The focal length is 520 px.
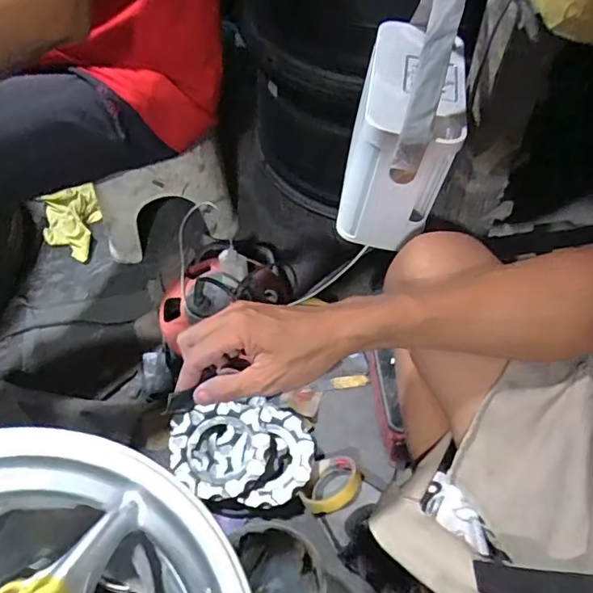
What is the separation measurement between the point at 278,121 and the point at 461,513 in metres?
0.72

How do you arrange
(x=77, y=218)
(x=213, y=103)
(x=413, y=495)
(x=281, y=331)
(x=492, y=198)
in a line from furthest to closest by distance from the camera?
(x=77, y=218) → (x=213, y=103) → (x=492, y=198) → (x=413, y=495) → (x=281, y=331)

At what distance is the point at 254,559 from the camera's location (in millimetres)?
649

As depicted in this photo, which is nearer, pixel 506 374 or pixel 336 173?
pixel 506 374

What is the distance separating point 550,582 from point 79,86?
669 millimetres

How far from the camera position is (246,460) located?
0.72 metres

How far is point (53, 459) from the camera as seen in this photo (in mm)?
464

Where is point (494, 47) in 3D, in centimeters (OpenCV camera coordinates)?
(18.0, -22.7, 47.2)

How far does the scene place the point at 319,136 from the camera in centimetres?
90.2

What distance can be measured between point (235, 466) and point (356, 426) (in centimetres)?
19.1

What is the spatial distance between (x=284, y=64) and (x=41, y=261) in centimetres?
56.0

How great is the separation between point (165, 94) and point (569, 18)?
1.532 feet

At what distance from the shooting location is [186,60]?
67.9cm

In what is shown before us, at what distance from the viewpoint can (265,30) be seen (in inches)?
29.24

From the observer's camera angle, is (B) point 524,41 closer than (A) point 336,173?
Yes

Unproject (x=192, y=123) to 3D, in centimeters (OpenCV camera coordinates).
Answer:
(-14.2, -23.8, 71.2)

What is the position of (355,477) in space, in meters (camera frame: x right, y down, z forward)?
(0.080, 0.245, 0.701)

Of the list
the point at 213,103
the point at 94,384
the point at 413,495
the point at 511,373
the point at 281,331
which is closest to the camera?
the point at 281,331

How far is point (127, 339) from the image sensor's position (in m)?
0.87

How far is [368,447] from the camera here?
779mm

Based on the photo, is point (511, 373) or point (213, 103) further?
point (213, 103)

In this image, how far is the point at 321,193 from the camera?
101.2cm

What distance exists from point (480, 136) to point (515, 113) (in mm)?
39
